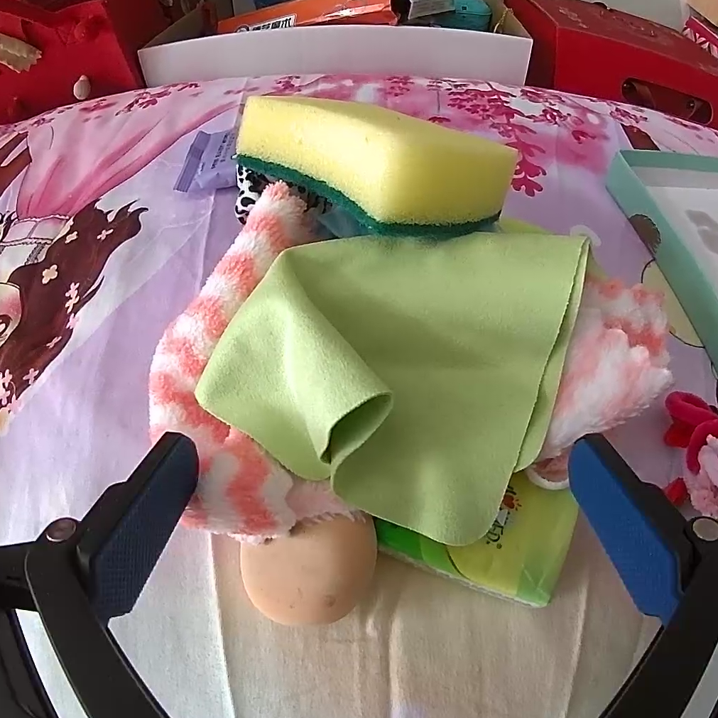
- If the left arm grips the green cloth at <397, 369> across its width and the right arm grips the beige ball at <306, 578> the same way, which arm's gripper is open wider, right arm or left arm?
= left arm
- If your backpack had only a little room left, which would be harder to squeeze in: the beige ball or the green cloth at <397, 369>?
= the green cloth
